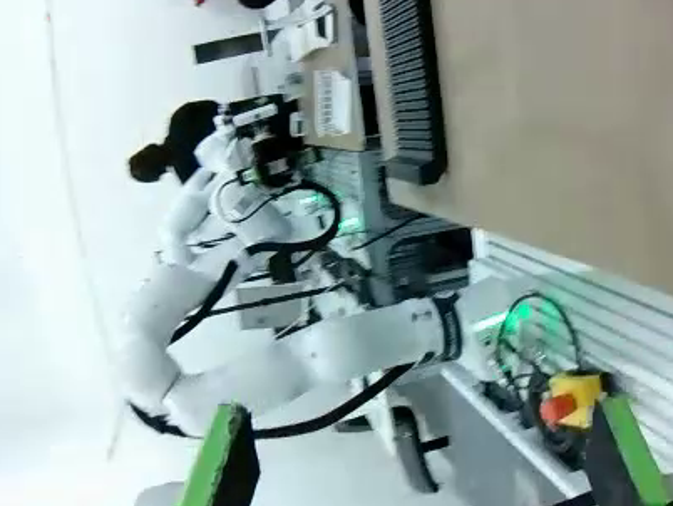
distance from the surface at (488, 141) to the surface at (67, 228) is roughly 5.02 meters
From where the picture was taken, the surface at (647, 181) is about 0.47 meters away.
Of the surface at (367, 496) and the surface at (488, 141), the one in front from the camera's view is the surface at (488, 141).
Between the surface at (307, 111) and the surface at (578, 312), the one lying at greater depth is the surface at (307, 111).
